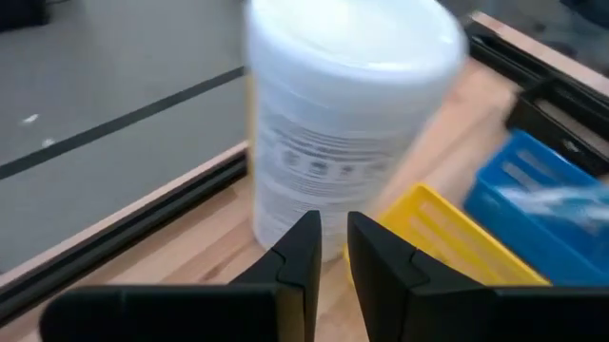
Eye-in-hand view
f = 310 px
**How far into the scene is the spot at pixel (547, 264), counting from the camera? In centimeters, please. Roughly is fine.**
Estimated at 30 cm.

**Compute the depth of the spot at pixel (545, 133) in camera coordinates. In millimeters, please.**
The camera is 402 mm from the spot at pixel (545, 133).

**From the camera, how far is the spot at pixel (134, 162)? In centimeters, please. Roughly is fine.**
I'd say 127 cm.

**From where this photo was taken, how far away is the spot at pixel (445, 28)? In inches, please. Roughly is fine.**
The depth is 6 in.

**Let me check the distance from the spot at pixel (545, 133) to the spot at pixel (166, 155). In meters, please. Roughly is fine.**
~1.30 m

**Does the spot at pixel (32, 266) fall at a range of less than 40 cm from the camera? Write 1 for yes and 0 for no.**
1

